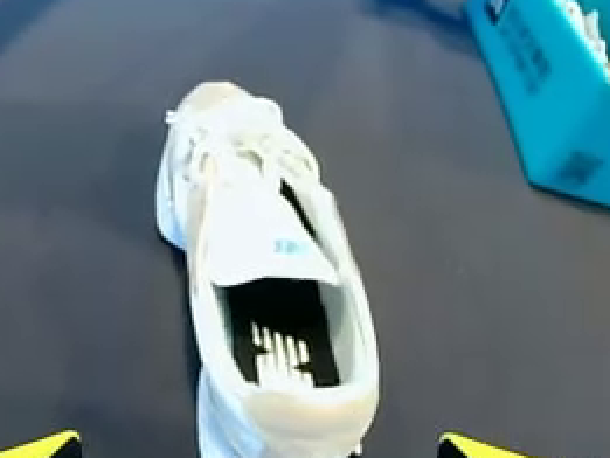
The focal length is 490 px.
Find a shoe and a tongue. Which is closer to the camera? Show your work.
Shoe: at (258, 178), depth ≈ 26.8 cm
Tongue: at (258, 239), depth ≈ 23.9 cm
Depths: 23.9 < 26.8
Closer to the camera: tongue
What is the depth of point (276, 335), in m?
0.276
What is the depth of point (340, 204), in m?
0.384
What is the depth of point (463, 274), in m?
0.364
